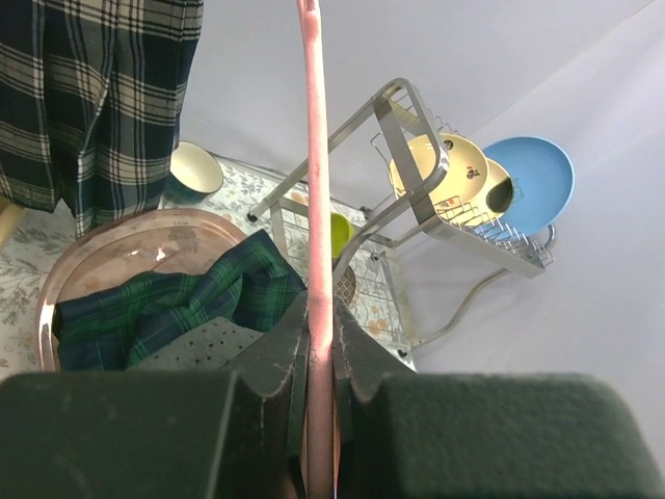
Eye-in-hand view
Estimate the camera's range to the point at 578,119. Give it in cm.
84.2 cm
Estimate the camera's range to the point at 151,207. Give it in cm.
52.9 cm
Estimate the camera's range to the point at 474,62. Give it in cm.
84.3 cm
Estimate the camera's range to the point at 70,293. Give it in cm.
44.8 cm
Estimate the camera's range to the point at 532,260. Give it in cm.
72.7 cm
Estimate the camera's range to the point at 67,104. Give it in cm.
40.0 cm
